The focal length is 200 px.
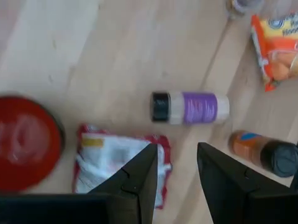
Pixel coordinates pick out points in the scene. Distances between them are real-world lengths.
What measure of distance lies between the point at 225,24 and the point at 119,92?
201 millimetres

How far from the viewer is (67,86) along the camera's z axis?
0.294 m

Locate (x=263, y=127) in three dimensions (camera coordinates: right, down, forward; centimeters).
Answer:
(19.9, 2.6, 33.8)

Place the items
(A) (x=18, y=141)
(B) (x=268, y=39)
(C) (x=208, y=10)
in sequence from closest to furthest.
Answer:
(A) (x=18, y=141), (B) (x=268, y=39), (C) (x=208, y=10)

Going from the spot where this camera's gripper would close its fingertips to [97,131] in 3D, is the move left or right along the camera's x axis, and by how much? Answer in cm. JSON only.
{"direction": "left", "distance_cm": 8.6}

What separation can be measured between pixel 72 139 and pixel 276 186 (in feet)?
0.933

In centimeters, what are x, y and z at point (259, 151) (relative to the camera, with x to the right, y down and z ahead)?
(14.5, 5.3, 25.6)

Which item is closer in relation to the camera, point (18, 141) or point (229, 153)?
point (18, 141)

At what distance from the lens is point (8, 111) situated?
0.238 meters

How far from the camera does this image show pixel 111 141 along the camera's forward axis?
268 millimetres

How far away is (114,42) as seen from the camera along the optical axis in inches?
11.74

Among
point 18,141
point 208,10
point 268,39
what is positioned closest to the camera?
point 18,141

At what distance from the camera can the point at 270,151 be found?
0.788 feet

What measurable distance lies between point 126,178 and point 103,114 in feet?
0.802

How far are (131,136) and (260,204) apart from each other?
26.7 centimetres

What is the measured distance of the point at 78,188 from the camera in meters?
0.279

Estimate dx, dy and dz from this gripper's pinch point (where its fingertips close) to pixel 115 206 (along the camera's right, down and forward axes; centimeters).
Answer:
(-2.1, -0.2, -7.0)

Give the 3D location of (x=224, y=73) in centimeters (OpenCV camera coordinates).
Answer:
(12.2, -6.2, 32.3)

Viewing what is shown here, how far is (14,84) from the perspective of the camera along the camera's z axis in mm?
285

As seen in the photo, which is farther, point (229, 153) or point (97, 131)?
point (229, 153)

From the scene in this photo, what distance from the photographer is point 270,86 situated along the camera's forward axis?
0.302 metres

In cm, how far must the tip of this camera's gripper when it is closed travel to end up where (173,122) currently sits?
17.2

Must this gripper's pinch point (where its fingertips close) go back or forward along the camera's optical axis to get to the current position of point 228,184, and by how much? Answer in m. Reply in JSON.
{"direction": "back", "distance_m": 0.042}

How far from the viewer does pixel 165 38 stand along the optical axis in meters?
0.307

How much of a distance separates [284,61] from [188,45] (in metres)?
0.141

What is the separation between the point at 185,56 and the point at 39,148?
242 mm
